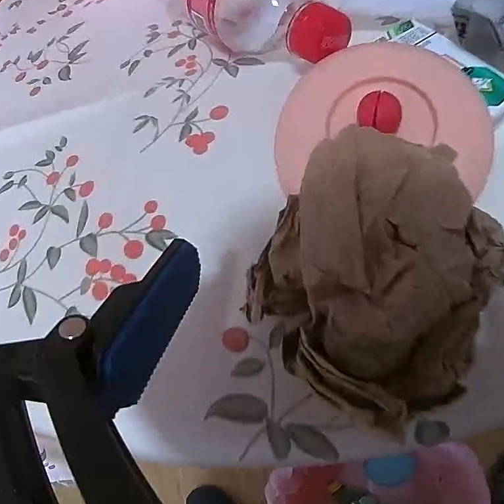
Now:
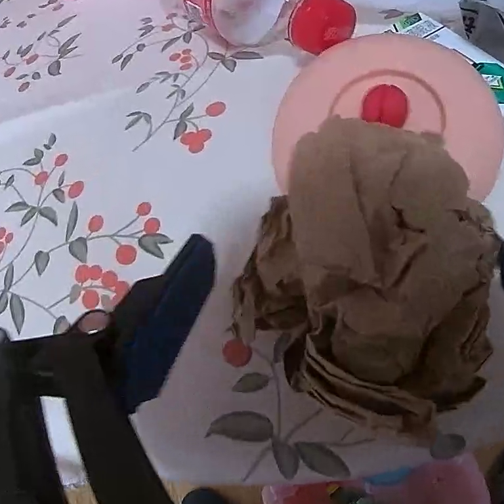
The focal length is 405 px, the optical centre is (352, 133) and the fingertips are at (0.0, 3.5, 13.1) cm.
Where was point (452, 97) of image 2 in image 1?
[443, 102]
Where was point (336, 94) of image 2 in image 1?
[334, 100]
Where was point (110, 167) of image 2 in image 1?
[119, 169]
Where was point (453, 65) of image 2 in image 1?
[443, 72]
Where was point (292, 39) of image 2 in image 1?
[290, 47]
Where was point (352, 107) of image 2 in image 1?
[349, 114]
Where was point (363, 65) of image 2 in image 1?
[359, 72]
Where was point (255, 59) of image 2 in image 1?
[257, 65]
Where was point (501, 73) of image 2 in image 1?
[490, 76]
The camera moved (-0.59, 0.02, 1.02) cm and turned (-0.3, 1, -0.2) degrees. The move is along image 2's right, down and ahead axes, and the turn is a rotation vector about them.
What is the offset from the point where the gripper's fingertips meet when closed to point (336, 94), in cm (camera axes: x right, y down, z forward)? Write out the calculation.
Same point in image 1: (334, 100)
Lens distortion: small
Without the rotation = (334, 100) rotated by (0.3, -1, 0.2) degrees = (327, 98)
Parallax in x = 327 - 336 = -9 px, too small to triangulate
Depth ~ 16.3 cm
Right of the camera = (x - centre x) * depth / focal length = (336 - 352) * 16.3 / 405 = -0.6 cm
Down from the camera = (y - centre y) * depth / focal length = (94 - 133) * 16.3 / 405 = -1.6 cm
Offset = (right, down, depth) - fingertips = (-0.6, -1.6, 16.3) - (0.0, 3.5, 13.1) = (-0.6, -5.1, 3.2) cm
Between the fingers? no
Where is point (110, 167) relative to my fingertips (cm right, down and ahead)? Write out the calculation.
Same point in image 1: (119, 169)
Lens distortion: too large to triangulate
Depth ~ 16.8 cm
Right of the camera ~ -11.6 cm
Down from the camera ~ 1.6 cm
Offset = (right, down, depth) - fingertips = (-11.6, 1.6, 16.8) - (0.0, 3.5, 13.1) = (-11.6, -1.9, 3.7) cm
Between the fingers? no
